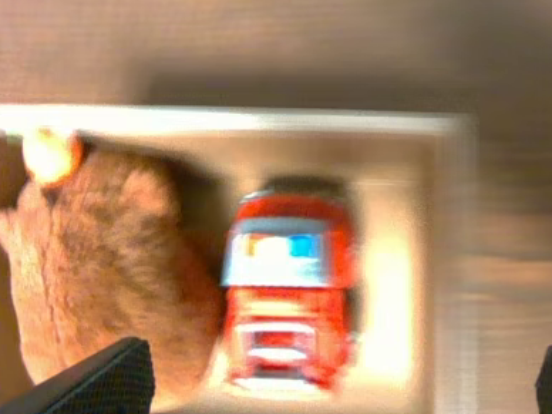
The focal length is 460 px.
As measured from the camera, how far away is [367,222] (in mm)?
253

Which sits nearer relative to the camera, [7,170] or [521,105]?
[7,170]

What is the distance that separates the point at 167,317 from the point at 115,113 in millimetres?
79

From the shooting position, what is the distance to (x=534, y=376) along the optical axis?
225 mm

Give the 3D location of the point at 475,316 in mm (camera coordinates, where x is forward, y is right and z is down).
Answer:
(235, 107, 59)

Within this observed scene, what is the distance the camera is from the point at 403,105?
26.2 centimetres

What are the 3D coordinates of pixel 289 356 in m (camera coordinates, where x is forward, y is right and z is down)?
(0.180, 0.006, 0.058)

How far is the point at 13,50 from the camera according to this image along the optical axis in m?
0.315

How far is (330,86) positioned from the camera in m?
0.272

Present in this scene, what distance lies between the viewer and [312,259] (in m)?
0.181

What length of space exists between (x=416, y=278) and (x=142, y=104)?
0.191 metres

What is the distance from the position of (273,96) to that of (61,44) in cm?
14.1

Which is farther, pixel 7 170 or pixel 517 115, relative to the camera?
pixel 517 115

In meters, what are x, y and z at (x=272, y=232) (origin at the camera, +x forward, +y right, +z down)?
(0.185, -0.001, 0.010)

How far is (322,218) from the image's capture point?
18.8 centimetres

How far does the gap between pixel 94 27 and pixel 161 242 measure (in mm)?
187

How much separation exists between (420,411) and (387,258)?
0.080m

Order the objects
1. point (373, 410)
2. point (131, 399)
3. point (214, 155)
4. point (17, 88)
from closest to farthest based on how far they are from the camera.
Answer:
point (131, 399) → point (214, 155) → point (373, 410) → point (17, 88)

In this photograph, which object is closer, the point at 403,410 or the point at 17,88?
the point at 403,410

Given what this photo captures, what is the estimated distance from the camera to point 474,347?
0.764ft

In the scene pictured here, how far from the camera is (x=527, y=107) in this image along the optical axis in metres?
0.248

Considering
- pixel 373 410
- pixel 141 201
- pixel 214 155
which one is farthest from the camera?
pixel 373 410

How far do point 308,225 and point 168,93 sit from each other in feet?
0.496
